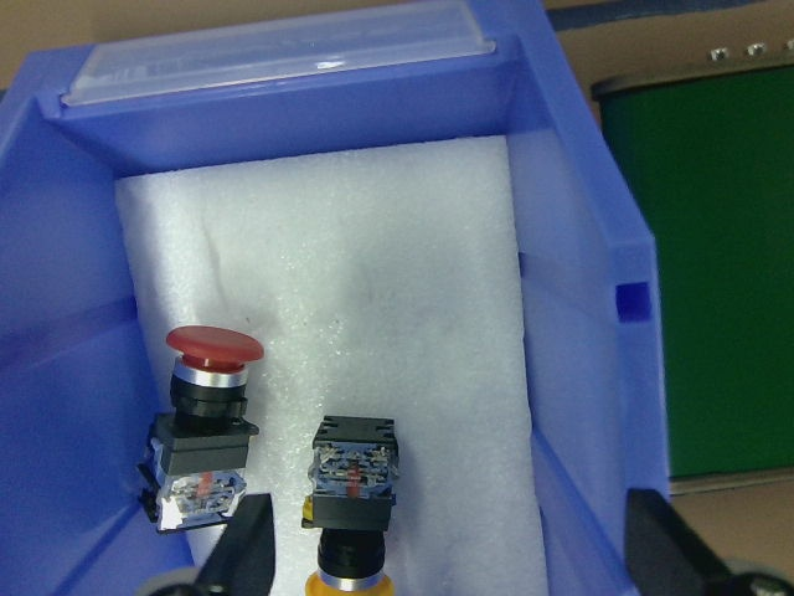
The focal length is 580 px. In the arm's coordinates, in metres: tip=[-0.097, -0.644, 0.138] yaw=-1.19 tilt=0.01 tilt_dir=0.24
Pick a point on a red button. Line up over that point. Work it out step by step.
Red button: pixel (211, 348)
Where the gripper would land: (429, 406)
Gap right in the picture ~ -0.083 m
Gap up in the picture ~ 0.034 m
Picture right, in the arm's axes = (cos(yaw), sin(yaw)) = (cos(-1.19), sin(-1.19)) = (0.372, -0.928)
Picture up, in the arm's axes = (-sin(yaw), cos(yaw)) = (0.928, 0.372)
Move = gap right * picture right + gap up * picture up = -0.083 * (0.372, -0.928) + 0.034 * (0.928, 0.372) = (0.001, 0.090) m
Goal = tip + move = (-0.097, -0.644) + (0.001, 0.090) = (-0.096, -0.554) m
Length of the move = sqrt(0.001**2 + 0.090**2) = 0.090 m
Lined up already (within 0.02 m)? 0.090 >= 0.02, so no
